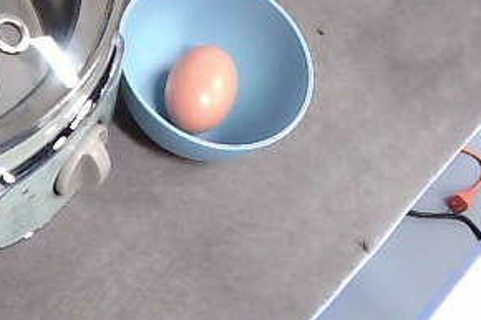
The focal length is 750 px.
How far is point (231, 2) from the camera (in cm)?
46.3
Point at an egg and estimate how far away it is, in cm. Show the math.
Position in the image: (203, 80)
Edges: (166, 89), (238, 89)
Apparent span = 238 - 166 = 72 px
True span ≈ 4.4 cm
Distance = focal length · true span / apparent span = 750 · 4.4 / 72 = 45.8 cm
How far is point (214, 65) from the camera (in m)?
0.459
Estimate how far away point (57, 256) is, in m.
0.428
